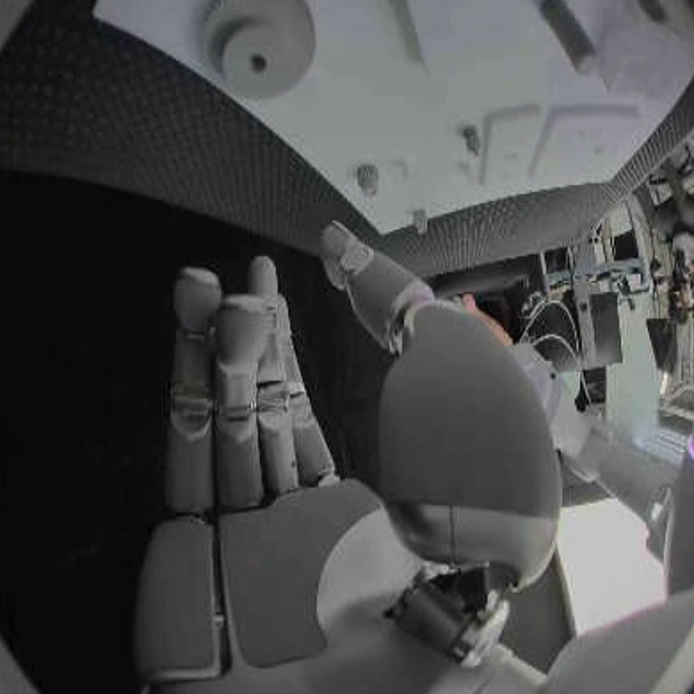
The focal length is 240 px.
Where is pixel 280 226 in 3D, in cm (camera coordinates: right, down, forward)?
(-9.5, -13.7, 31.8)

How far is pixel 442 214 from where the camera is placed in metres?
0.34

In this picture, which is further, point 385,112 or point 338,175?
point 338,175

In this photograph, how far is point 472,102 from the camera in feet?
0.45

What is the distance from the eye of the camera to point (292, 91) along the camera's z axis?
0.407ft

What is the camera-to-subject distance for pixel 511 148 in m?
0.18

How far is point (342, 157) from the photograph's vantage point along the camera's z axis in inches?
7.88

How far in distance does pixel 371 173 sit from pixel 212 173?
15.4 centimetres

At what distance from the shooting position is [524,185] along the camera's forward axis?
247 mm

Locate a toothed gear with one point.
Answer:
[260, 38]

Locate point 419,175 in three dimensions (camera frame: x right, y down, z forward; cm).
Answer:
(8.2, -15.4, 23.8)

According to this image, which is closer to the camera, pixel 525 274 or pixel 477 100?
pixel 477 100

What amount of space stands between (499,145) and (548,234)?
40.4 centimetres

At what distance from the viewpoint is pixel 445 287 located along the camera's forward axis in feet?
4.85

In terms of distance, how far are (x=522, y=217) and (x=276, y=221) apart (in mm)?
427

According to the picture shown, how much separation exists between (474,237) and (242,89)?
1.552ft

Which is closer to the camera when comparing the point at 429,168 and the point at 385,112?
the point at 385,112

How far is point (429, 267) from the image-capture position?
2.126ft
